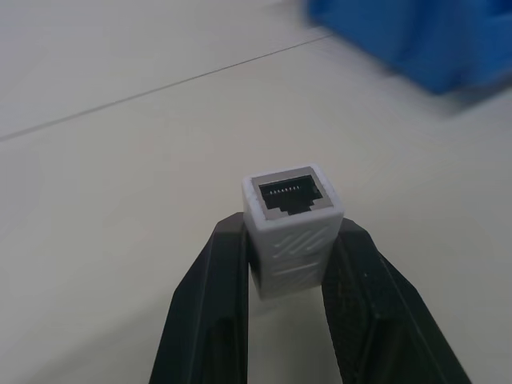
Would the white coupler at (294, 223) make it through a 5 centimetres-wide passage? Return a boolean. true
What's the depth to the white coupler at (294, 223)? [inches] 2.8 inches.
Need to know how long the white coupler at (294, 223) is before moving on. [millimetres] around 33 millimetres
